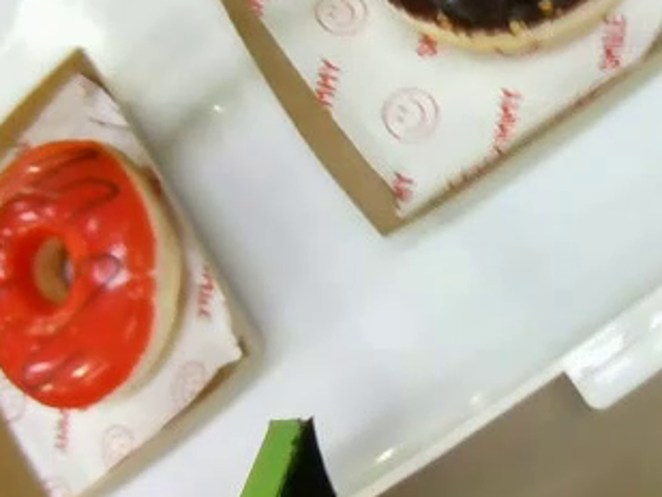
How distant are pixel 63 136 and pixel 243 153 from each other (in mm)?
70

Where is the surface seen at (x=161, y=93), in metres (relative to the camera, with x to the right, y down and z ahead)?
(-0.066, -0.058, 0.290)

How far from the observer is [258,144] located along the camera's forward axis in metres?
0.27

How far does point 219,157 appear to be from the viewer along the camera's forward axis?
279 millimetres

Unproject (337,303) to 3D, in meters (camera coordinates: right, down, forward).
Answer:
(0.002, 0.018, 0.258)

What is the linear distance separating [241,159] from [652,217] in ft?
0.47

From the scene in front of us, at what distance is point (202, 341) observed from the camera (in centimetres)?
27.0

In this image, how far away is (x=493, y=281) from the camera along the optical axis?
0.24 metres

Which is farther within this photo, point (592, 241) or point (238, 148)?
point (238, 148)

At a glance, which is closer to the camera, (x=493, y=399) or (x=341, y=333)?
(x=493, y=399)

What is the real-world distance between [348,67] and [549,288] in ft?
0.32

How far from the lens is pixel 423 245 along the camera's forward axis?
24.8 cm

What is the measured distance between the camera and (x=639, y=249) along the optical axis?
0.22m

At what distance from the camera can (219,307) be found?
269 millimetres

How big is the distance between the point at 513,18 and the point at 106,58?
0.563 feet

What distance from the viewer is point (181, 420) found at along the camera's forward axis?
0.26 metres

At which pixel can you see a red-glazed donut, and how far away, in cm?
[61,273], 27.2 cm

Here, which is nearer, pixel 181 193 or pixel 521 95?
pixel 521 95
